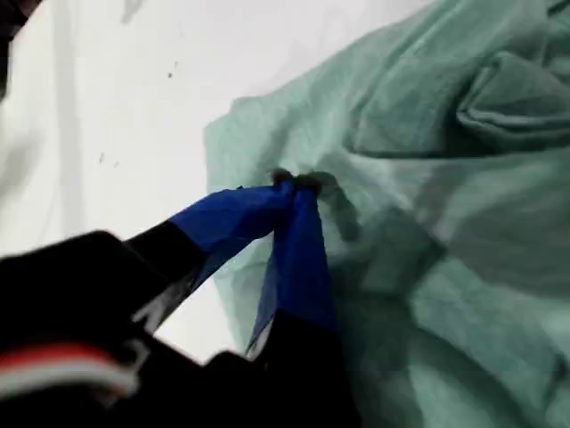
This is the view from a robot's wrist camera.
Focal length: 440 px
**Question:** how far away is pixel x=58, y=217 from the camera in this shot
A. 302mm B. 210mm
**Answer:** A.

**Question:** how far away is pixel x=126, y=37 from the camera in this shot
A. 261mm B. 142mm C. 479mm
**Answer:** A.

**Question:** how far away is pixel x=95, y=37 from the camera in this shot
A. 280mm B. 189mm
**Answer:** A.

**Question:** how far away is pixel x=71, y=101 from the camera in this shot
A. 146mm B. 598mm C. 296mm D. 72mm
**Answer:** C.

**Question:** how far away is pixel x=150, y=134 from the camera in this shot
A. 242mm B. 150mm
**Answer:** A.

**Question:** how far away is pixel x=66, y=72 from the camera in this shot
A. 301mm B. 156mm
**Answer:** A.

